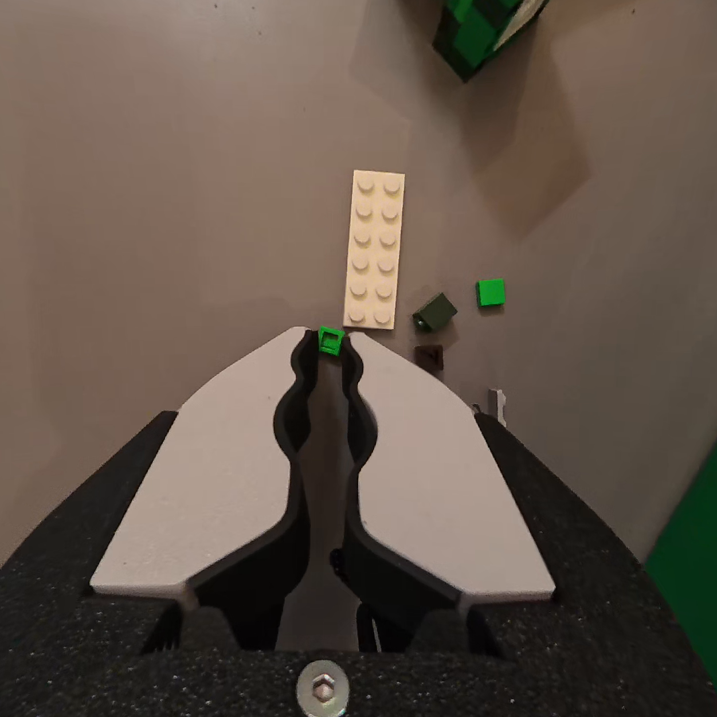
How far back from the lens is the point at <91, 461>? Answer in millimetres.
About 139 mm
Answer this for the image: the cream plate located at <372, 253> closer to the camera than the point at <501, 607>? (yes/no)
No
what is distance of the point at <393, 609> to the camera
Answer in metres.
About 0.071 m
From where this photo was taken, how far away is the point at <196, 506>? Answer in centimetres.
About 7.2 cm
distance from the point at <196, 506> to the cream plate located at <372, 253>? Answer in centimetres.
About 9.8 cm
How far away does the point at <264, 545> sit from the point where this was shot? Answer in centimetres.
About 6.7 cm
